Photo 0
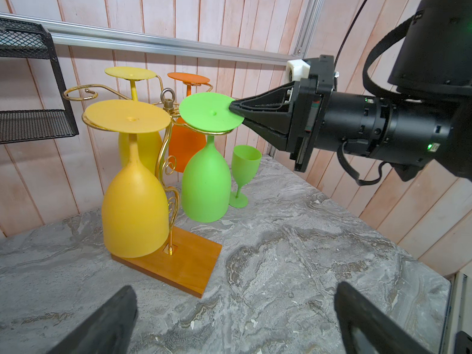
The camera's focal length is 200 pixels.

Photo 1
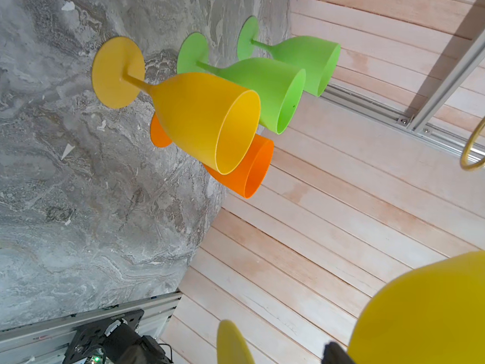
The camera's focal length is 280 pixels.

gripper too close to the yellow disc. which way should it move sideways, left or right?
right
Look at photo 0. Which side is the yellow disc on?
left
